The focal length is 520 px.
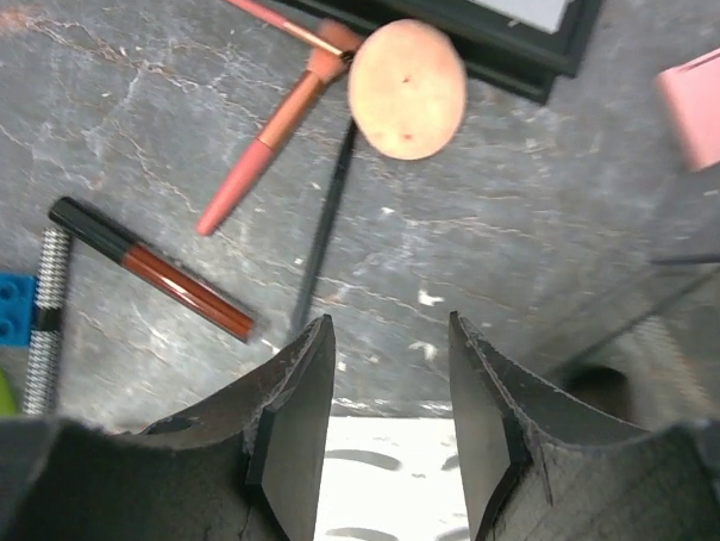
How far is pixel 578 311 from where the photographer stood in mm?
246

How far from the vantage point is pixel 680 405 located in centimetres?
24.5

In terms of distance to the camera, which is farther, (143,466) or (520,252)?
(520,252)

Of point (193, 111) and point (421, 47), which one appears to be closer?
point (421, 47)

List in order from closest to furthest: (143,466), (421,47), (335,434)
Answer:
(143,466) < (421,47) < (335,434)

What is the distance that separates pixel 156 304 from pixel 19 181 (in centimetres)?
8.3

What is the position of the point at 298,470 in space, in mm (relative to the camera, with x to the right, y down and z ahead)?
(-11, 35, 91)

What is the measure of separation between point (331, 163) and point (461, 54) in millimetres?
80

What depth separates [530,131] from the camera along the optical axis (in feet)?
0.81

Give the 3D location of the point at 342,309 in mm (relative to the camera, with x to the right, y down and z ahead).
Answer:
(-8, 18, 245)

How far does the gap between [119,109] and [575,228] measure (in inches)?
8.83

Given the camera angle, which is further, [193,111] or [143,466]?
[193,111]

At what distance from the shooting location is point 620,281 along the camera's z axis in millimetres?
247

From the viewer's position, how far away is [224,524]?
59 millimetres

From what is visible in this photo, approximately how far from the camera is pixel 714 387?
0.805 feet

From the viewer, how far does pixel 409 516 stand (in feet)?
0.79

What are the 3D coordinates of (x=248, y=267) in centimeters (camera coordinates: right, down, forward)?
(-5.2, -0.1, 24.5)

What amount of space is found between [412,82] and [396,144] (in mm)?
27

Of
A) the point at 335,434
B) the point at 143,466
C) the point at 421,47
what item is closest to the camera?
the point at 143,466

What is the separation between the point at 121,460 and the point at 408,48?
8.44 inches

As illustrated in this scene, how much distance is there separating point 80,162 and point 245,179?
3.04 inches

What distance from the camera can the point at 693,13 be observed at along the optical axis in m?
0.25

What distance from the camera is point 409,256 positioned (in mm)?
246
